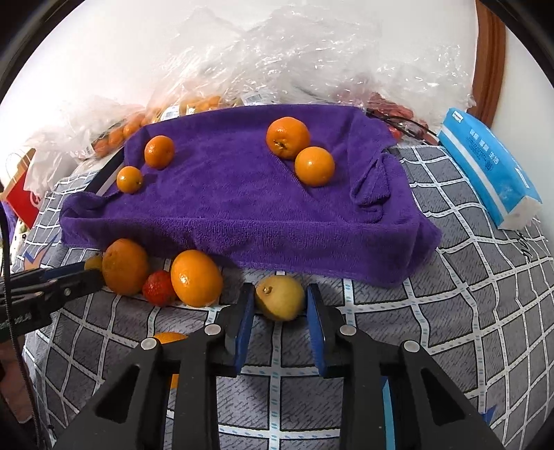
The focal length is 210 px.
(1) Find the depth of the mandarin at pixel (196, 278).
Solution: Estimated at 0.111 m.
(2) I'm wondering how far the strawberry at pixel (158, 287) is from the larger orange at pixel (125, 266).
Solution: 0.031 m
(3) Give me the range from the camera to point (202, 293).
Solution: About 0.111 m from the camera.
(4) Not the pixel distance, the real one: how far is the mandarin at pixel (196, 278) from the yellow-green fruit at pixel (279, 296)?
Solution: I get 0.048 m.
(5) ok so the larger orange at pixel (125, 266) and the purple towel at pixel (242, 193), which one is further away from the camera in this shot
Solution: It would be the purple towel.
